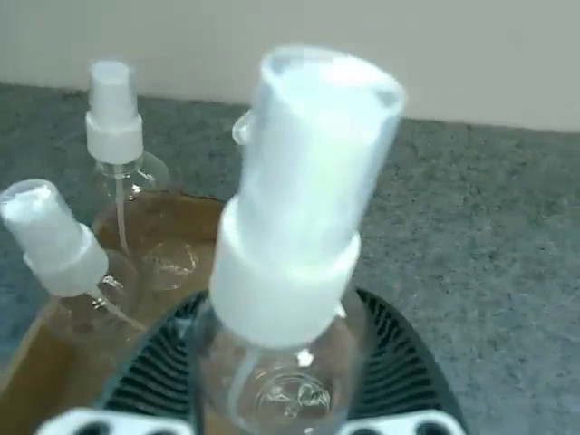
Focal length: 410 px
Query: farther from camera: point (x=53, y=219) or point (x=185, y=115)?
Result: point (x=185, y=115)
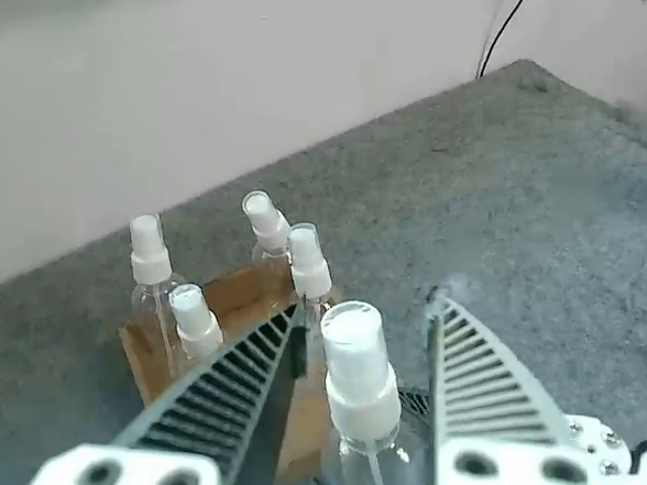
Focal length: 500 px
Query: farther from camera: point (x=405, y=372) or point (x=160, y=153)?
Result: point (x=160, y=153)
